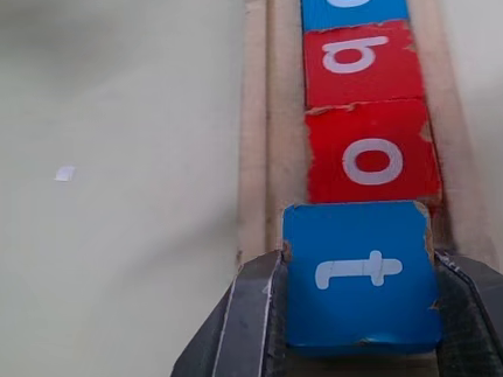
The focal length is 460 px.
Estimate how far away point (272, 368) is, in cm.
6.6
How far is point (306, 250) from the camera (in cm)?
9.5
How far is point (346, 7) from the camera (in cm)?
13.6
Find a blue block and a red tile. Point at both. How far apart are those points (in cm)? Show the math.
Blue block: at (362, 284), depth: about 8.9 cm
Red tile: at (372, 148), depth: about 11.3 cm
Difference across the image: about 3.1 cm
Depth difference = 11.3 - 8.9 = 2.4 cm
Distance = sqrt(difference across the image^2 + depth difference^2) = sqrt(3.1^2 + 2.4^2) = 3.9 cm
